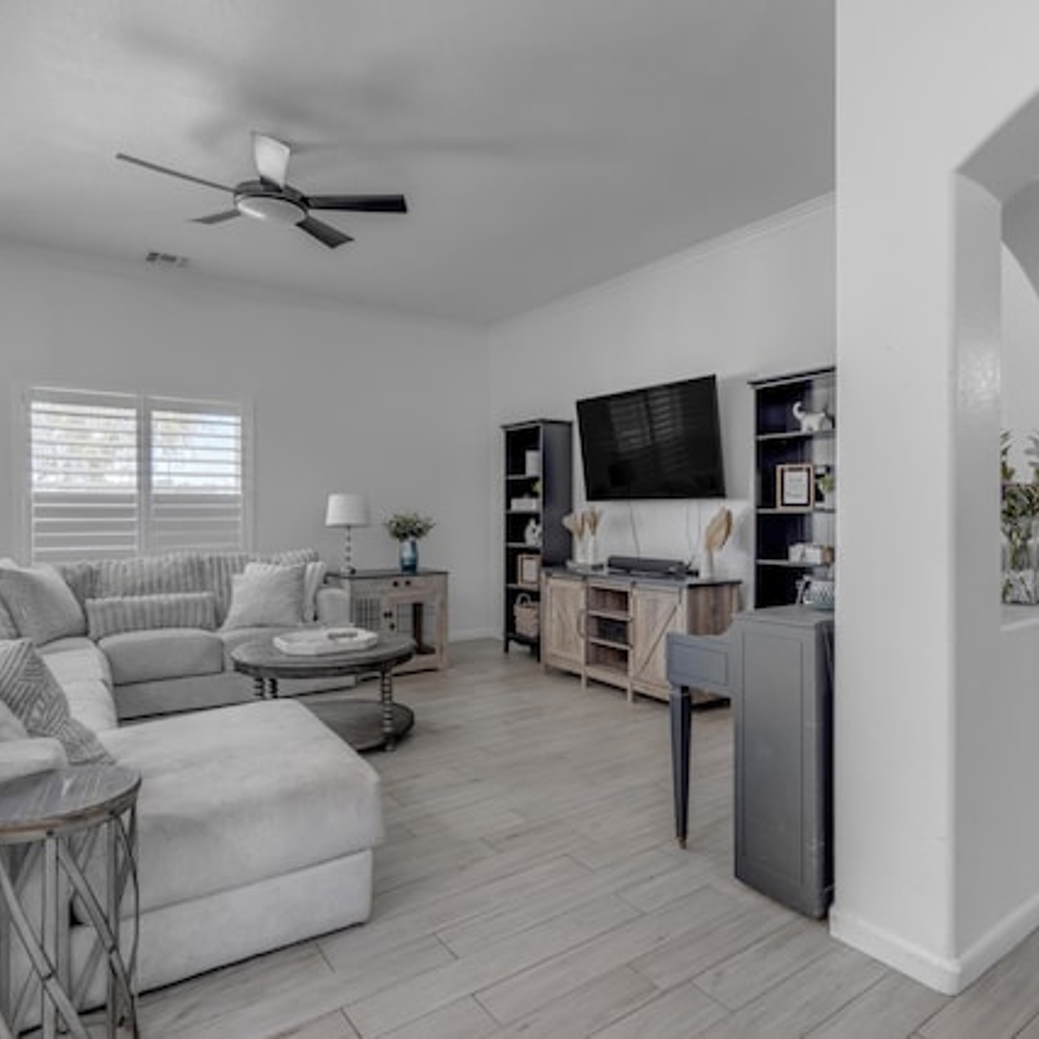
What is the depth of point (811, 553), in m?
4.234
